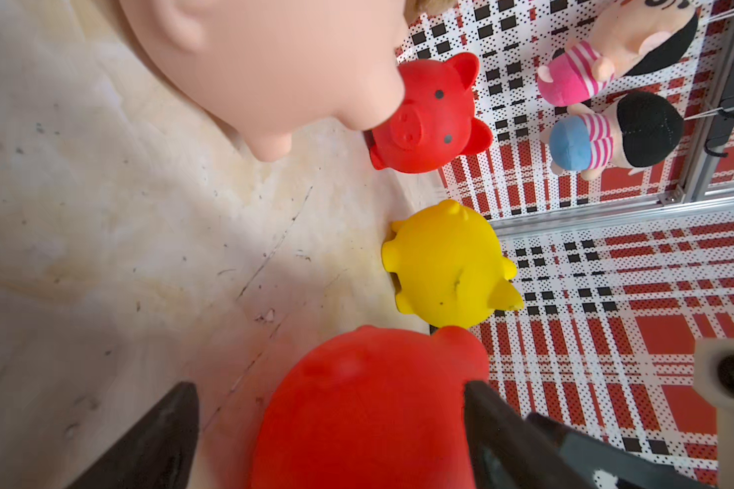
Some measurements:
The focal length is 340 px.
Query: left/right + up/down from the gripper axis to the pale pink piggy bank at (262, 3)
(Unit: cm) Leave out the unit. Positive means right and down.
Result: -1.7, -9.4
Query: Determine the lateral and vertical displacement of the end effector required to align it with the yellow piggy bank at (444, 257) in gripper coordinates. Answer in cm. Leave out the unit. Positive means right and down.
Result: +10.2, +8.0
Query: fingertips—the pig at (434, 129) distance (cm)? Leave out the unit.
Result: 24.6
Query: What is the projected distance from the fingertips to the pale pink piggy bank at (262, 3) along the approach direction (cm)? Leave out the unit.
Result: 3.9
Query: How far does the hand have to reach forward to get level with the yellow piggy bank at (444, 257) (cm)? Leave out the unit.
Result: 18.3
